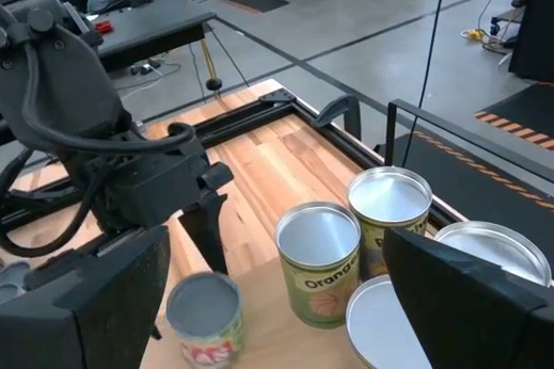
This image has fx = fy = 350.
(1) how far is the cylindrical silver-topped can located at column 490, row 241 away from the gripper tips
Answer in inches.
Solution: Approximately 8.3 inches.
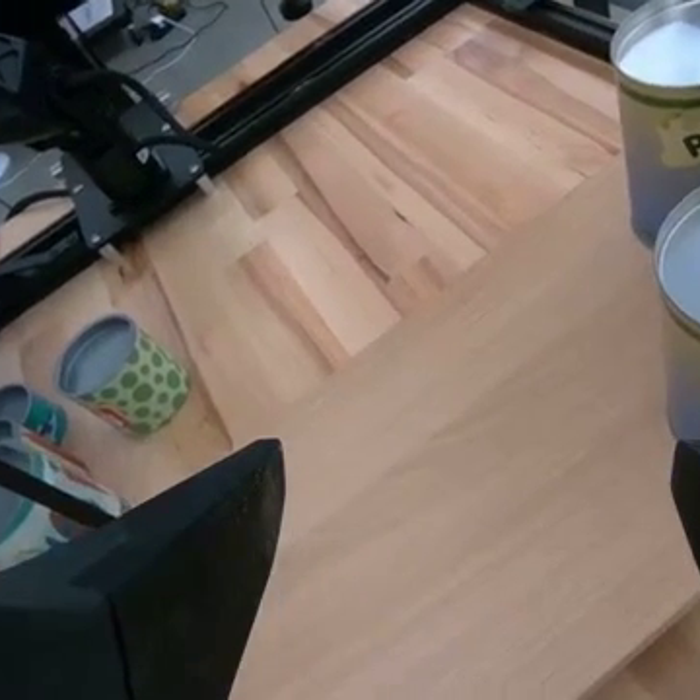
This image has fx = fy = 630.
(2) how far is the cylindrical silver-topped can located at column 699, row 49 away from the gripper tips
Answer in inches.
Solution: Approximately 8.5 inches.
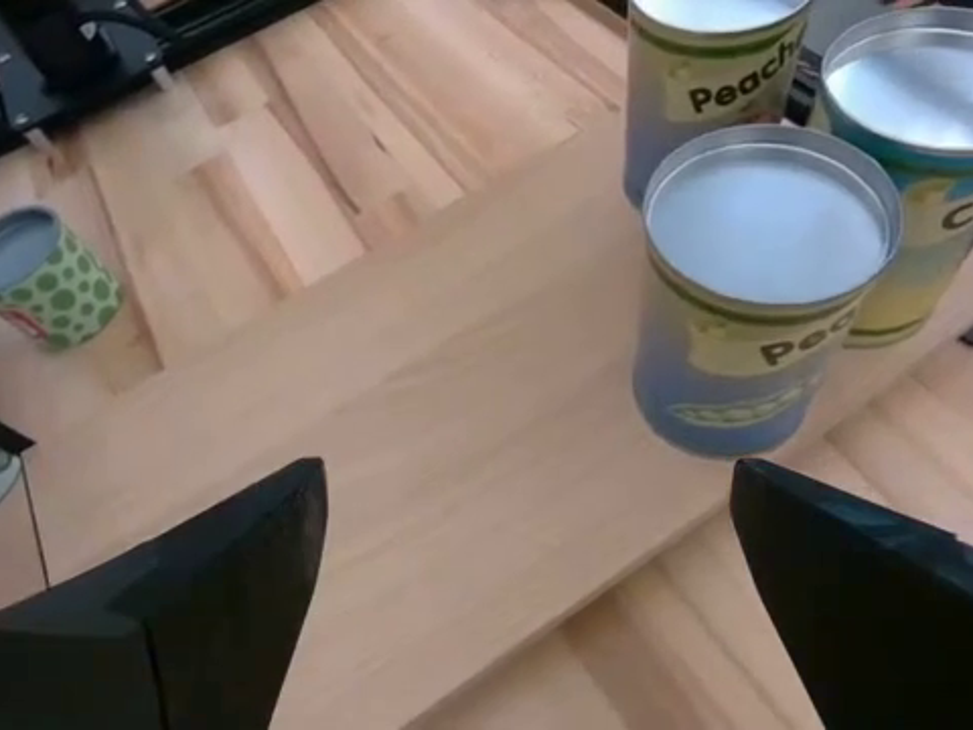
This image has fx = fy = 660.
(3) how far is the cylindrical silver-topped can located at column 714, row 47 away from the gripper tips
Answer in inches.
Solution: Approximately 7.6 inches.
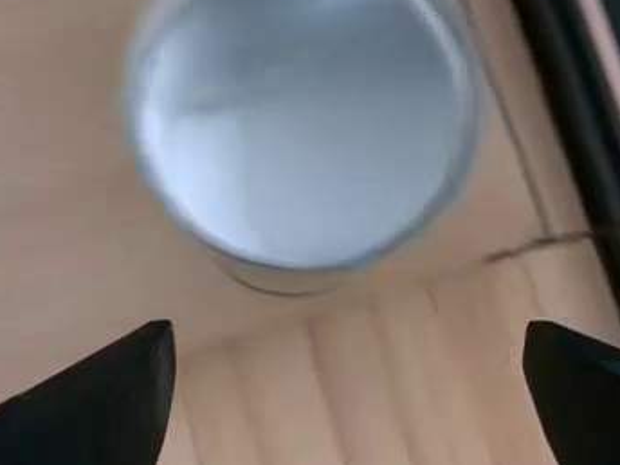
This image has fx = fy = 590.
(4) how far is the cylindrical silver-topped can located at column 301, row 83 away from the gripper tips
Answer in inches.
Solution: Approximately 2.0 inches.
